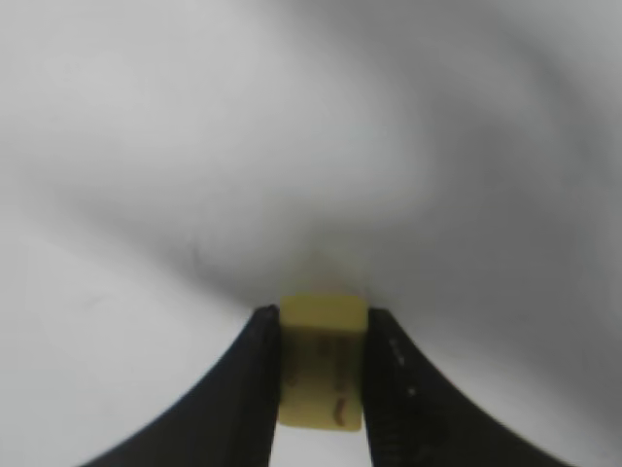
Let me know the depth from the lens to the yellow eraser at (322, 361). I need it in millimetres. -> The camera is 113 millimetres from the yellow eraser at (322, 361).
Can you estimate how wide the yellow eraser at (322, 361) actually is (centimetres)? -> 1.9 centimetres wide.
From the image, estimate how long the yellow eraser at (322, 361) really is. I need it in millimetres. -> About 33 millimetres.
